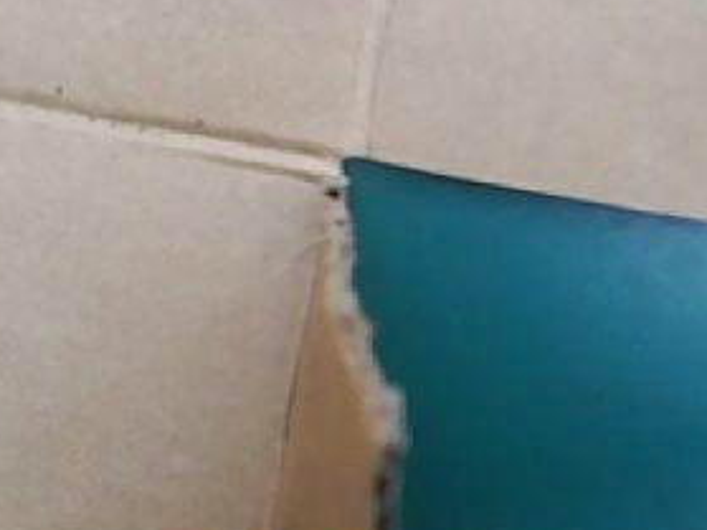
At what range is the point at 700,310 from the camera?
0.157 metres

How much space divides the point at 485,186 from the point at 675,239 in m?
0.024

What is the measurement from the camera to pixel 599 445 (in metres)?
0.161

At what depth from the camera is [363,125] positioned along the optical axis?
0.156m

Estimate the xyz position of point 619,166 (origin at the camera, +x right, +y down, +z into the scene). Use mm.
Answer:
(32, -12, 155)

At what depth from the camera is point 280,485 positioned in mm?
162

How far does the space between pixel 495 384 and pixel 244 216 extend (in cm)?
3.8

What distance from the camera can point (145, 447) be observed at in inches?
6.51

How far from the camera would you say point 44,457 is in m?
0.167

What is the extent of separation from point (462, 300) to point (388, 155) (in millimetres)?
20

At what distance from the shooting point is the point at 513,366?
16.0cm

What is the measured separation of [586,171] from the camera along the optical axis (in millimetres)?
155

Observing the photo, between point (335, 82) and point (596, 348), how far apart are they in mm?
47

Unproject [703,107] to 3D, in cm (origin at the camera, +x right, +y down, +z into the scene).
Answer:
(4.1, -1.9, 15.3)

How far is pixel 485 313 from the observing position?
0.159 meters

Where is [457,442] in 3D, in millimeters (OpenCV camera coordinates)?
(13, 23, 162)

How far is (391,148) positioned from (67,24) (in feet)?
0.144

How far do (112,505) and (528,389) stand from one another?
2.27 inches
